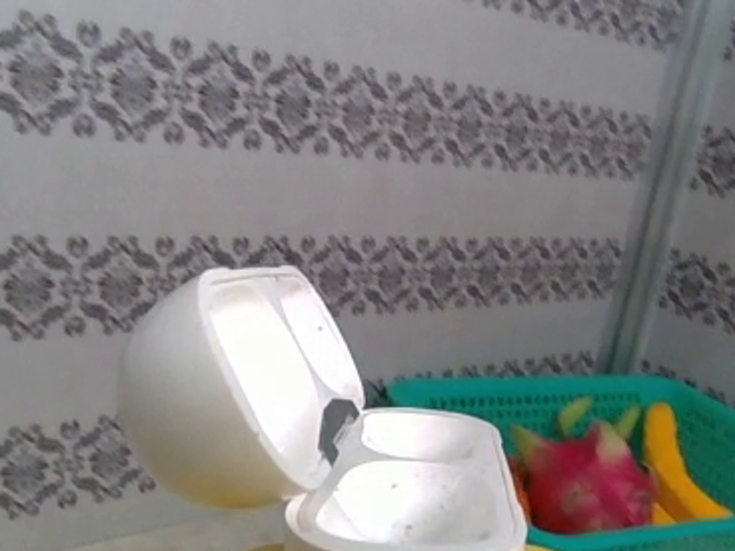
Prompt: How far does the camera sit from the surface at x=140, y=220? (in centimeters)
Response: It's roughly 54 cm from the lens.

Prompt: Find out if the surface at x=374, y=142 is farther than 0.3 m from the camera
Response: Yes

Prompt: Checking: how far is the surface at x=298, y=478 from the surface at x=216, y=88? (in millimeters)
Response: Around 512 mm, point to point.

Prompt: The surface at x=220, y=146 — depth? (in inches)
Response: I'd estimate 22 in.

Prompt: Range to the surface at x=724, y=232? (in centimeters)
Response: It's 81 cm away.

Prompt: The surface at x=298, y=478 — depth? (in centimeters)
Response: Looks like 7 cm.

